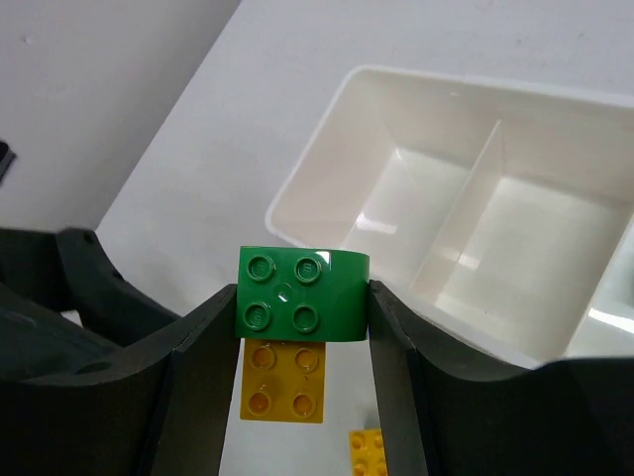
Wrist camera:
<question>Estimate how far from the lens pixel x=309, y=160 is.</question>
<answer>28.8 centimeters</answer>
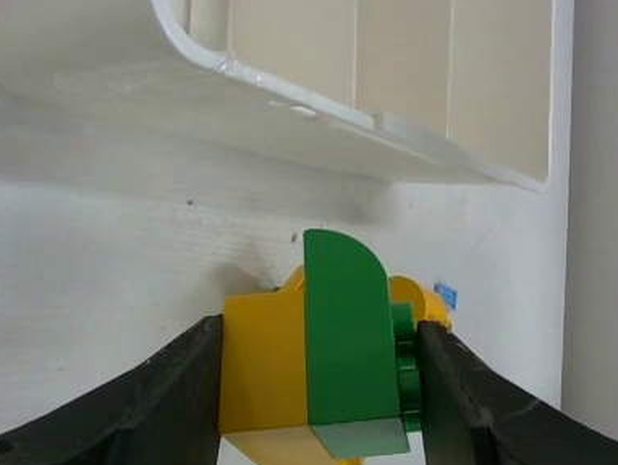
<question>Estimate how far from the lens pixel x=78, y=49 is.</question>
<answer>15.5 centimeters</answer>
